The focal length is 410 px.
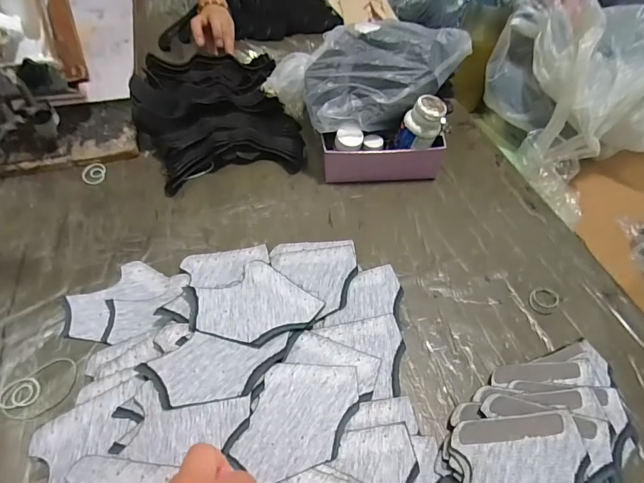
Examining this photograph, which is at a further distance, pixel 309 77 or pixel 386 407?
pixel 309 77

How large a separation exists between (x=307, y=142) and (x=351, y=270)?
247mm

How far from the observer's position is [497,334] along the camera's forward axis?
450mm

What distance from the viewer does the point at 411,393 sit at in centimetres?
41.1

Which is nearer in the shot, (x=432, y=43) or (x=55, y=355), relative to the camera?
(x=55, y=355)

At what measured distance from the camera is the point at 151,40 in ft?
2.750

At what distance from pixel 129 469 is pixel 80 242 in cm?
29.7

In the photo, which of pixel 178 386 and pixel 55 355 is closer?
pixel 178 386

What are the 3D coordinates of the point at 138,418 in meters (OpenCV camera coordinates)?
(-0.170, 0.164, 0.376)

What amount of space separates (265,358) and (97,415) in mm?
163

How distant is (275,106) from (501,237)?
38.6 centimetres

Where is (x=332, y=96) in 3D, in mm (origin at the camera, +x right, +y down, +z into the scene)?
(14, -191, 541)

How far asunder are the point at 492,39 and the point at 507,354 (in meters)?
0.516

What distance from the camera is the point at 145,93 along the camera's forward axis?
0.622m

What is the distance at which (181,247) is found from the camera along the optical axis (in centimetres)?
52.2

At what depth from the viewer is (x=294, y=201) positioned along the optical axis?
57.4 cm

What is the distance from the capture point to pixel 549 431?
35.4 cm

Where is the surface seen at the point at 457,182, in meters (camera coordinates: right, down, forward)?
(0.197, -0.086, 0.598)

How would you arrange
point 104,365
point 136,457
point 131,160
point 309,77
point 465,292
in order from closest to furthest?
point 136,457
point 104,365
point 465,292
point 309,77
point 131,160

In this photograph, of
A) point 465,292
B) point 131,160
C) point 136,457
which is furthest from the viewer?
point 131,160

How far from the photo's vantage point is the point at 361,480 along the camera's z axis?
0.354 meters

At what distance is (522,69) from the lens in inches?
26.73

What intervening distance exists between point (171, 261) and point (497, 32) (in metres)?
0.614
